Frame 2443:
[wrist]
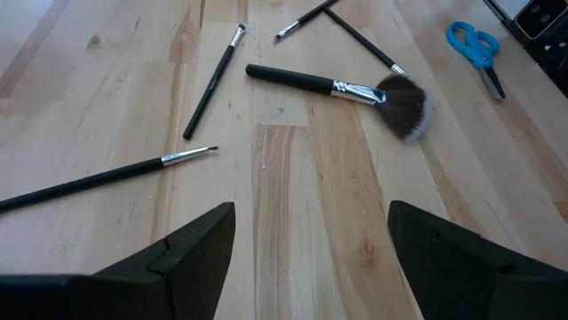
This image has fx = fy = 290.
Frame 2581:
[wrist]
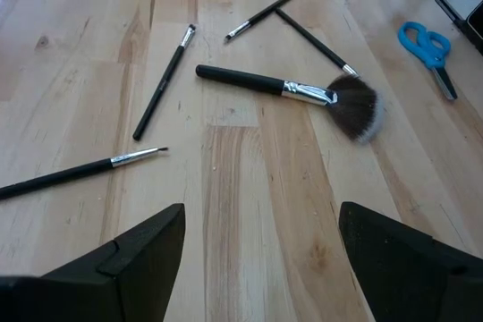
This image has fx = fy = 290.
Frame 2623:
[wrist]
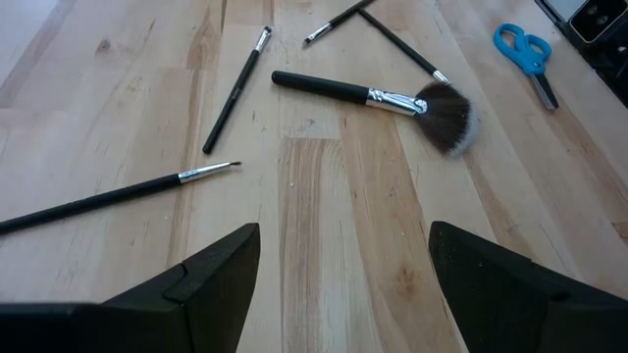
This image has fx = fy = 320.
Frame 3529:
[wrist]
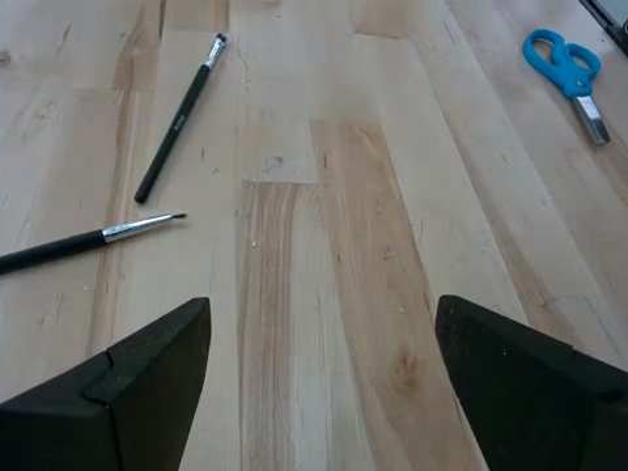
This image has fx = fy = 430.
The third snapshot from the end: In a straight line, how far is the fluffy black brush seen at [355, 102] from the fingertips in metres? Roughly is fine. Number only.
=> 0.15
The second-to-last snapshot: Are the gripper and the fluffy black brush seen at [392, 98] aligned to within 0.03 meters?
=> no
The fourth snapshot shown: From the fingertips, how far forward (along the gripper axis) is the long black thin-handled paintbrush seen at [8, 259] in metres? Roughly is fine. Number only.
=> 0.05
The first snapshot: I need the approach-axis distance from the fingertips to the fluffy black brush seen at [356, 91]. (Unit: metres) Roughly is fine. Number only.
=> 0.14
